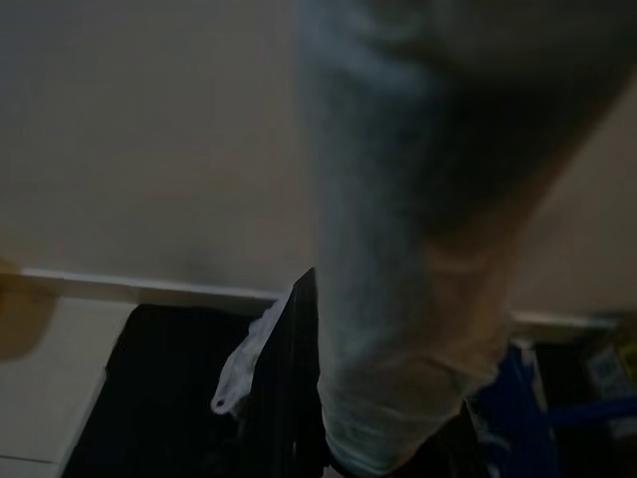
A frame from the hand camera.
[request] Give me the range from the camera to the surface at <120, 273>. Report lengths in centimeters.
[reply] 82.8 centimeters
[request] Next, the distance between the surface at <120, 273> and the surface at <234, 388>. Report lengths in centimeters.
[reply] 34.4 centimeters
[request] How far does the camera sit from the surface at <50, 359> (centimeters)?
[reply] 82.8 centimeters
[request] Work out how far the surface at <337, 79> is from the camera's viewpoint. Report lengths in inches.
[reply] 2.5 inches
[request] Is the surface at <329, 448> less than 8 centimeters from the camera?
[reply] yes
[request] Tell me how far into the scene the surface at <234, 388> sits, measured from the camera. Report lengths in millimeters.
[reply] 708 millimeters
